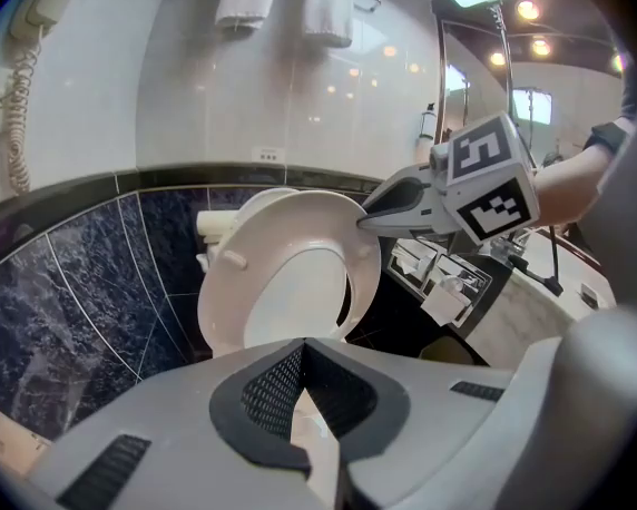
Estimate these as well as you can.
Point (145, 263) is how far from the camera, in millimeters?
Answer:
373 mm.
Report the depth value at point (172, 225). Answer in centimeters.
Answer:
41.2 cm.
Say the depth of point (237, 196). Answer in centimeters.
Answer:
46.4 cm.
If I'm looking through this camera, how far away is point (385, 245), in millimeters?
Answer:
611 mm.
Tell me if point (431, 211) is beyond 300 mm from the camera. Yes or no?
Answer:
No.
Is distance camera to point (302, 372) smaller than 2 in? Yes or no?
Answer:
No.
